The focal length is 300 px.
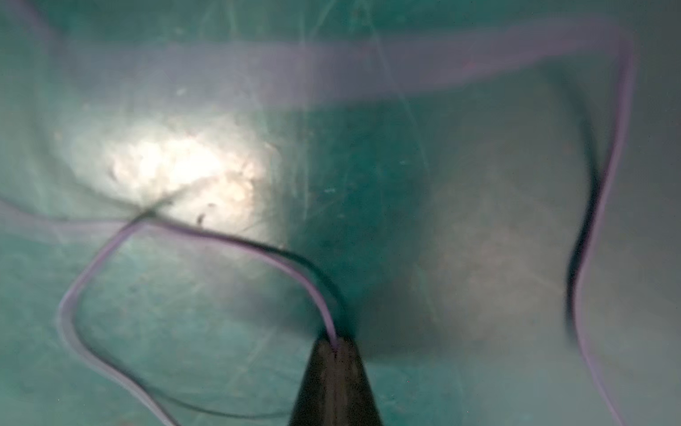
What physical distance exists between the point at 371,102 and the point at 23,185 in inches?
3.45

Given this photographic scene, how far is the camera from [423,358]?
10.2cm

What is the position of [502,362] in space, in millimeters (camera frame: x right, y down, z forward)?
(52, 44, 102)

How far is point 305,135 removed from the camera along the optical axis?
0.07 metres

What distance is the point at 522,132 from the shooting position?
67mm

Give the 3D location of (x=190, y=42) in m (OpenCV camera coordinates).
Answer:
(-0.031, -0.033, 0.058)

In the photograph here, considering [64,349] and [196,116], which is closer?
[196,116]

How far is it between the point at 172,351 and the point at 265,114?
78 millimetres

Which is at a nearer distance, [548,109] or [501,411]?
[548,109]

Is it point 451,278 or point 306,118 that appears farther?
point 451,278

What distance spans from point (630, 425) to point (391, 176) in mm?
128

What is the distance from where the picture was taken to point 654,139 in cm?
6.7

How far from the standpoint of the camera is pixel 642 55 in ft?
0.20

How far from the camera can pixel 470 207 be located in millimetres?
76

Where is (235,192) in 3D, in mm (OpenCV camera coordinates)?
(-26, -5, 73)

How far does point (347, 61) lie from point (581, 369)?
0.12 meters

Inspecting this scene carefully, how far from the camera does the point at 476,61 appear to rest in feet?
0.20

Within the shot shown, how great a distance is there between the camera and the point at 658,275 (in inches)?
3.36

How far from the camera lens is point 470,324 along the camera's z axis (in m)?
0.10

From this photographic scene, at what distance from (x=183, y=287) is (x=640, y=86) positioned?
11.7cm

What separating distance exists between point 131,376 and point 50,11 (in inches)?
3.95
